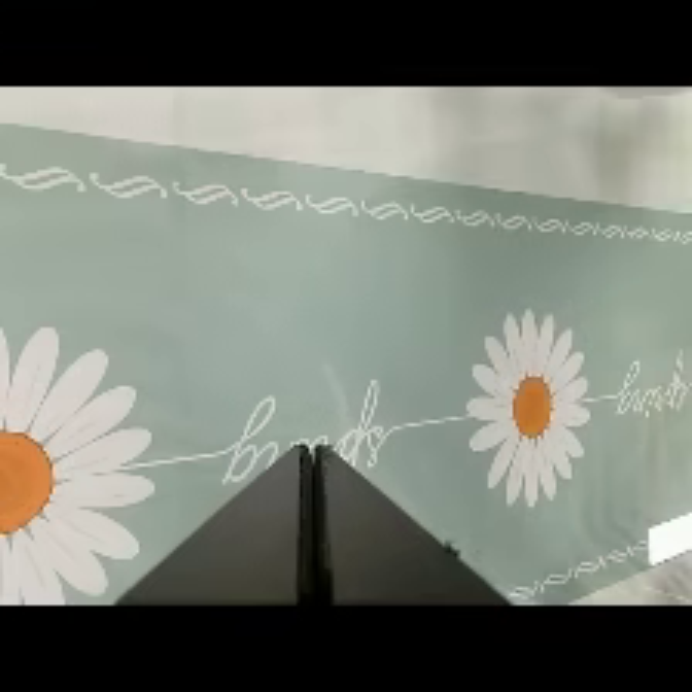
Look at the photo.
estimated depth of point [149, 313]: 303 millimetres
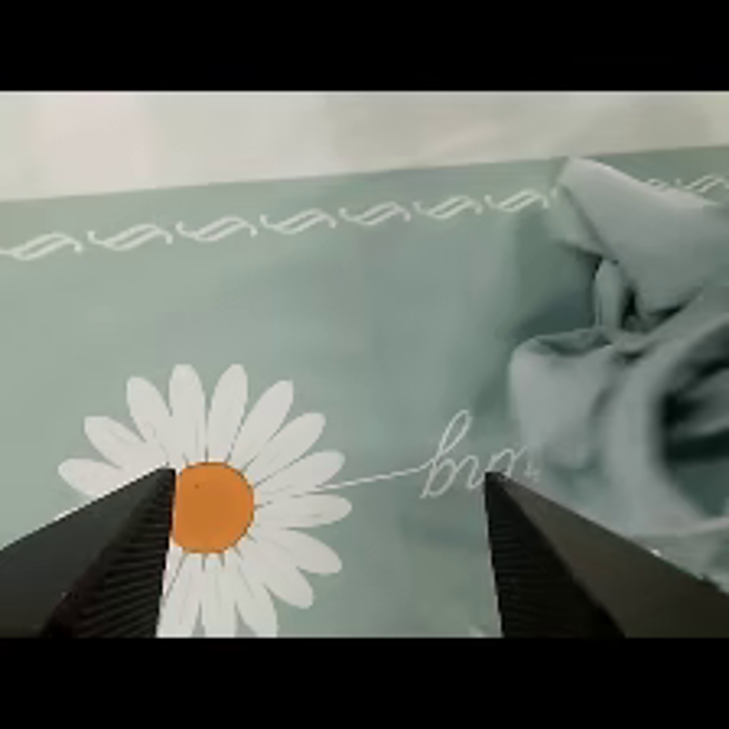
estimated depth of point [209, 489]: 312 millimetres
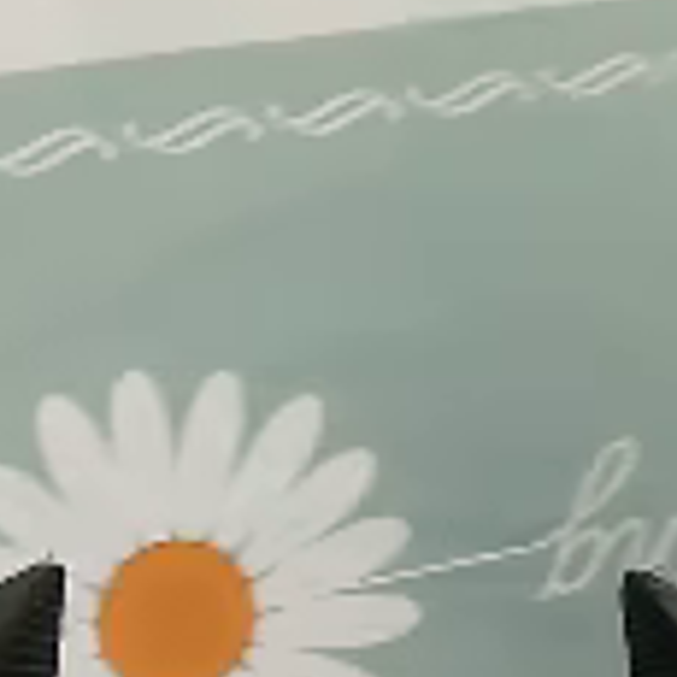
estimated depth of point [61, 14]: 323 millimetres
